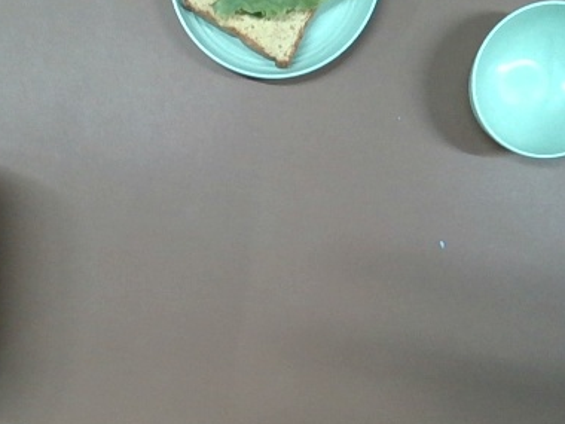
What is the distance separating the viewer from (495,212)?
1.945 ft

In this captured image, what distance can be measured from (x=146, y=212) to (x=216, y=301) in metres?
0.117

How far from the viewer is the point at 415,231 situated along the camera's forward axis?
0.592 metres

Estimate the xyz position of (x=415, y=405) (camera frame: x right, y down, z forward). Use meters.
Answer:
(0.140, 0.204, 0.606)

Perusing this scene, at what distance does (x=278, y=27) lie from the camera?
0.546 meters

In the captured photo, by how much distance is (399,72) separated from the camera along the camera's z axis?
0.580 metres

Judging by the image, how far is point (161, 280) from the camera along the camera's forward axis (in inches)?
23.25

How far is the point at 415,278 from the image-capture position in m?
0.596

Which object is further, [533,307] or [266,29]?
[533,307]

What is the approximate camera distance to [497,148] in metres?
0.588

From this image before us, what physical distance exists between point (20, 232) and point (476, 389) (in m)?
0.504

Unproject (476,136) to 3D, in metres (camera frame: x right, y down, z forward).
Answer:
(0.189, -0.073, 0.586)

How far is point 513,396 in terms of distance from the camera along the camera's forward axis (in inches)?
23.92

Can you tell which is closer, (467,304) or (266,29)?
(266,29)

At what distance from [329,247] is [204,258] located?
0.128 m

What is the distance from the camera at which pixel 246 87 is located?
1.894 ft

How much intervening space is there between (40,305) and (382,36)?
1.454 feet

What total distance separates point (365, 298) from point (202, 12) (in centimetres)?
32.2

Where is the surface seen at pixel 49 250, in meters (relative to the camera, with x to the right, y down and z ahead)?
(-0.244, 0.041, 0.585)

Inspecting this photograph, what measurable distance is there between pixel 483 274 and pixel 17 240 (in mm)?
483
